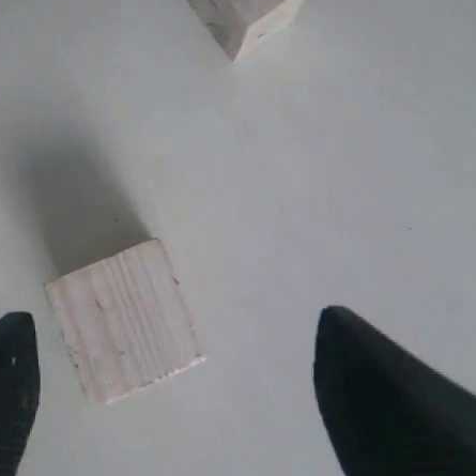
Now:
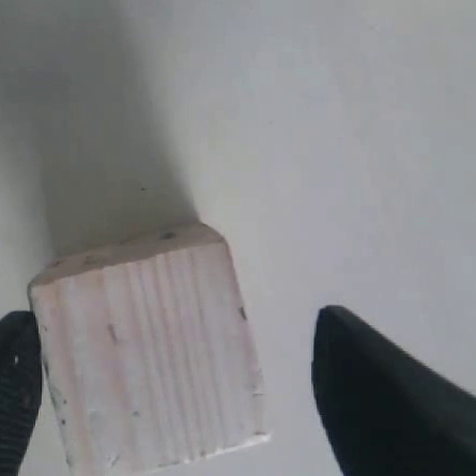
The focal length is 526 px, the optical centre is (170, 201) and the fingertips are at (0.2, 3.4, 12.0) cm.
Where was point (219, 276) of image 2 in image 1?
[158, 259]
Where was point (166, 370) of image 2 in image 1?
[135, 323]
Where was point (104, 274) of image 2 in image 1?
[88, 269]
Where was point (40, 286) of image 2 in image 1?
[50, 283]
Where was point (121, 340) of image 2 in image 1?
[105, 308]
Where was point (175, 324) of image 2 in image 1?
[136, 294]
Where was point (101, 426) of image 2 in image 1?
[100, 364]
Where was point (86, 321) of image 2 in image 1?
[81, 299]
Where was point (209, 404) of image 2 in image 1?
[165, 341]
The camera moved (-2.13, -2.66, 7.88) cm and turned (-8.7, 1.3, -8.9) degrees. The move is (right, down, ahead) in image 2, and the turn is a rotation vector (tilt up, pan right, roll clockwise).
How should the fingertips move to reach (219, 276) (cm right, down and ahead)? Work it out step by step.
Match in image 1: (158, 259)
Lens distortion: small
Without the rotation = (158, 259) rotated by (8.7, -1.3, 8.9) degrees = (144, 176)
Parallax in y = 176 - 276 = -100 px
Pixels from centre = 176 - 201 = -25 px
Depth = (focal length * move down - pixels from centre * move ahead) / parallax = (526 * (-2.66) - (-25) * 7.88) / (-100) = (-1399.16 - (-197)) / (-100) = -1202.16 / (-100) = 12.0 cm
Right of the camera = (x - centre x) * depth / focal length = (219 - 170) * 12.0 / 526 = 1.1 cm
Down from the camera = (y - centre y) * depth / focal length = (276 - 201) * 12.0 / 526 = 1.7 cm
From the fingertips = (right, down, depth) - fingertips = (1.1, 1.7, 12.0) - (0.2, 3.4, 12.0) = (0.9, -1.7, 0.0) cm
Between the fingers? maybe
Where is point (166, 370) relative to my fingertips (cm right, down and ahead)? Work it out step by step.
Match in image 1: (135, 323)
Lens distortion: small
Without the rotation = (135, 323) rotated by (8.7, -1.3, 8.9) degrees = (112, 234)
Parallax in y = 234 - 370 = -136 px
Pixels from centre = 234 - 201 = 33 px
Depth = (focal length * move down - pixels from centre * move ahead) / parallax = (526 * (-2.66) - 33 * 7.88) / (-136) = (-1399.16 - 260.04) / (-136) = -1659.2 / (-136) = 12.2 cm
Right of the camera = (x - centre x) * depth / focal length = (166 - 170) * 12.2 / 526 = -0.1 cm
Down from the camera = (y - centre y) * depth / focal length = (370 - 201) * 12.2 / 526 = 3.9 cm
From the fingertips = (right, down, depth) - fingertips = (-0.1, 3.9, 12.2) - (0.2, 3.4, 12.0) = (-0.3, 0.5, 0.2) cm
Between the fingers? yes
